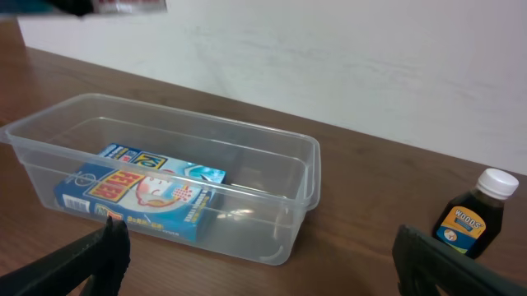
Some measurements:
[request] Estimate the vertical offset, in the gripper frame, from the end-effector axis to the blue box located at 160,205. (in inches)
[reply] For the arm to point straight at the blue box located at 160,205, its up/down shift in the gripper frame is 3.7 inches down.
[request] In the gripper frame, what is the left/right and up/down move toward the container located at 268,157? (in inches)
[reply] It's 0.3 inches to the right and 3.4 inches down.
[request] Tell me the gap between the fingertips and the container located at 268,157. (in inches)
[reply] Distance is 10.1 inches.
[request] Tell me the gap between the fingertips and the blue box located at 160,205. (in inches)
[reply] Distance is 7.9 inches.
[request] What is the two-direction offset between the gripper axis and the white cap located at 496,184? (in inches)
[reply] To line the gripper up with the white cap located at 496,184 in its own frame, it should move 9.3 inches to the right and 2.9 inches down.
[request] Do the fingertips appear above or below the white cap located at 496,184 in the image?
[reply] In the image, the fingertips are below the white cap located at 496,184.
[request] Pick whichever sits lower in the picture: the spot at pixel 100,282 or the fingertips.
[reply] The spot at pixel 100,282 is lower in the picture.
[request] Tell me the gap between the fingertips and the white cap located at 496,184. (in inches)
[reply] Distance is 11.6 inches.
